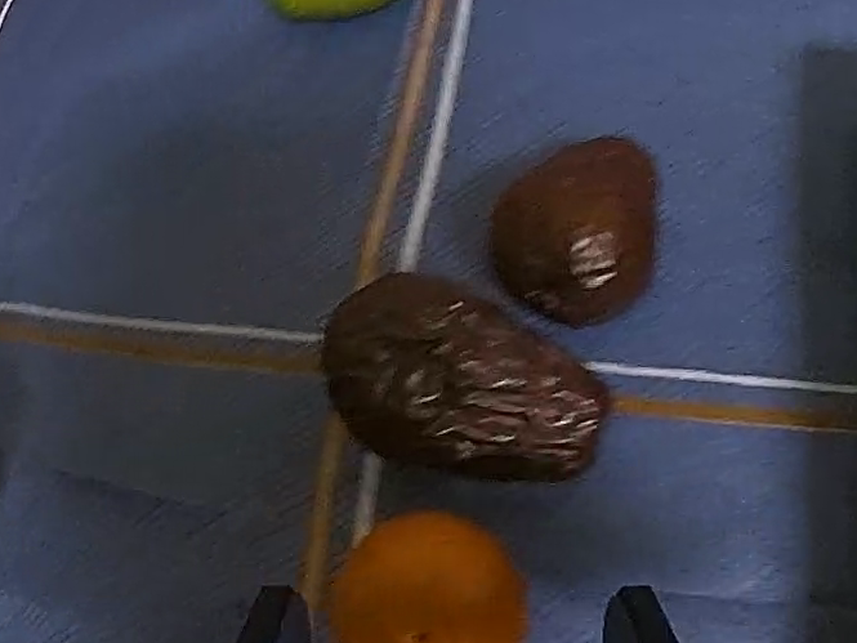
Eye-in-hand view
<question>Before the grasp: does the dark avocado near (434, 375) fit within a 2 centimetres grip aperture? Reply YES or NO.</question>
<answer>NO</answer>
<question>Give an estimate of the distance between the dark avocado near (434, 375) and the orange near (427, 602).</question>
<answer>roughly 40 millimetres</answer>
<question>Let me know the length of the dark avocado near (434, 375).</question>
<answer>roughly 55 millimetres</answer>
